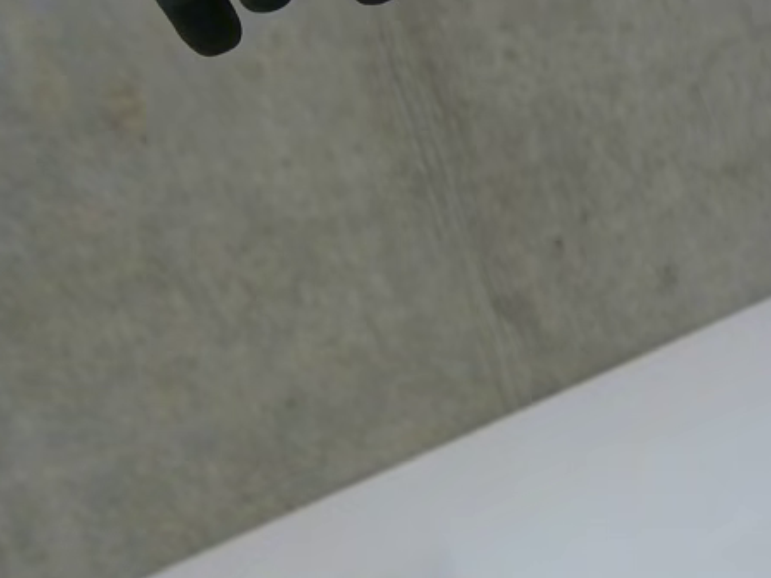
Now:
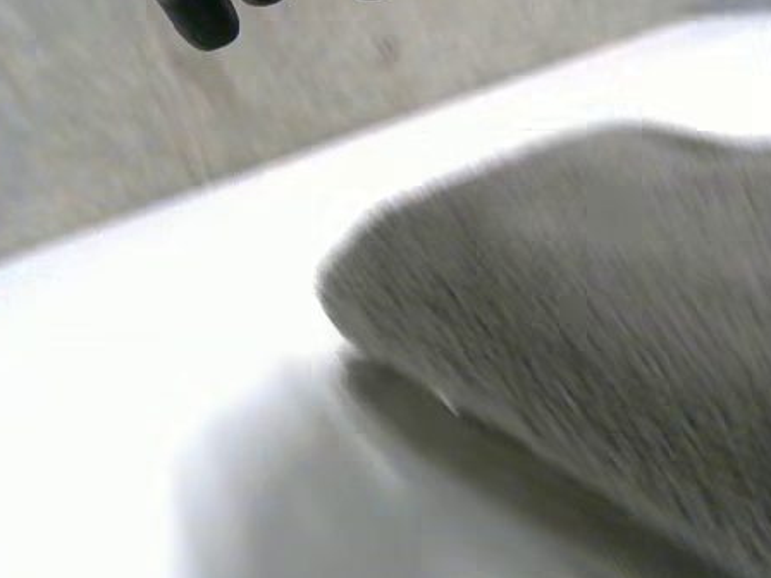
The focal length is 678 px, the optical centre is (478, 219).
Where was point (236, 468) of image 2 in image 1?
out of view
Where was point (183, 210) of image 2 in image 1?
[504, 438]
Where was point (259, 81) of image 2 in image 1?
[560, 315]
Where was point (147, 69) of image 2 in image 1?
[473, 313]
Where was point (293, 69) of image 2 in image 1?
[588, 302]
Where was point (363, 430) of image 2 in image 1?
out of view
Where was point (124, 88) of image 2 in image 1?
[456, 330]
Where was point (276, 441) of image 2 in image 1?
out of view
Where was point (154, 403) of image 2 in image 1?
out of view
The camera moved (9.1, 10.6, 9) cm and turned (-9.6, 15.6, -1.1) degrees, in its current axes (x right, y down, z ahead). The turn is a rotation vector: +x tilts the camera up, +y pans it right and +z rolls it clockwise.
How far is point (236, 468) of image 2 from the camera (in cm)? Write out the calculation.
Match in image 1: out of view, so can't triangulate
Depth by eye ≈ 29.2 cm
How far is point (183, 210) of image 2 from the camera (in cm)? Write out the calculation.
Match in image 1: (504, 438)
Lens distortion: small
With the camera's turn undone = (504, 438) rotated by (9.6, -15.6, 1.1) degrees = (316, 320)
Disparity in x = 316 - 183 = 133 px
Pixels from centre = 316 - 478 = -162 px
Depth = (focal length · move right - pixels from centre · move ahead) / disparity = (678 · 9.1 - (-162) · 9) / 133 = (6169.8 - (-1458)) / 133 = 7627.8 / 133 = 57.4 cm
